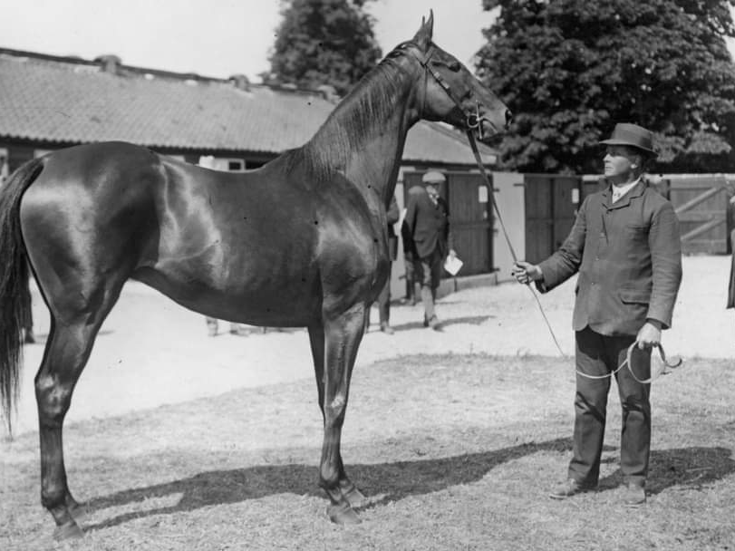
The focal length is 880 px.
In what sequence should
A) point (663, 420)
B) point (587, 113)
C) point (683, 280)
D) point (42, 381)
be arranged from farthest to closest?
1. point (587, 113)
2. point (683, 280)
3. point (663, 420)
4. point (42, 381)

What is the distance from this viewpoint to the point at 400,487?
5.39 meters

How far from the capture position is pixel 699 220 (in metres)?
28.4

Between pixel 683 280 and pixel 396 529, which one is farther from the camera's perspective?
pixel 683 280

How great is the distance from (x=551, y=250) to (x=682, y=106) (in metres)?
14.0

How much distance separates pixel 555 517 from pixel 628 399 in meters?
0.86

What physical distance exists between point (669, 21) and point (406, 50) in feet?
98.5

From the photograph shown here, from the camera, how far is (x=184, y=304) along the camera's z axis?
478 centimetres

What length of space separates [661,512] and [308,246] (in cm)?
244

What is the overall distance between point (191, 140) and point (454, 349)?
50.3 feet

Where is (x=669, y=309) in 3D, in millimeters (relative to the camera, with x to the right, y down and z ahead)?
(1647, 185, 4816)

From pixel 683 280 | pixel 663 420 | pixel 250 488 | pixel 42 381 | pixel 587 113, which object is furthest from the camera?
pixel 587 113

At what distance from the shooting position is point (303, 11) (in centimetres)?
3892

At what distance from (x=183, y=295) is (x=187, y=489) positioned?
1.35 m

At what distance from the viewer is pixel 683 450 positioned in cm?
621

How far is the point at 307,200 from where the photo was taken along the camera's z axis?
4870 mm

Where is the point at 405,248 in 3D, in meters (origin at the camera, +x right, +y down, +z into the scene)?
(0.57, -0.40, 13.11)

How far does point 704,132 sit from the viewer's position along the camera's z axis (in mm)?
34123

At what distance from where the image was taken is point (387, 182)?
17.0 ft

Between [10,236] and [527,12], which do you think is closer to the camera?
[10,236]

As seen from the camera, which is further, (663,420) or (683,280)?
(683,280)

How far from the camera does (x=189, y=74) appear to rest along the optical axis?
29504 millimetres

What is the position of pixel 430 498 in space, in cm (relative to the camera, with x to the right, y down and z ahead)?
(36, 129, 510)
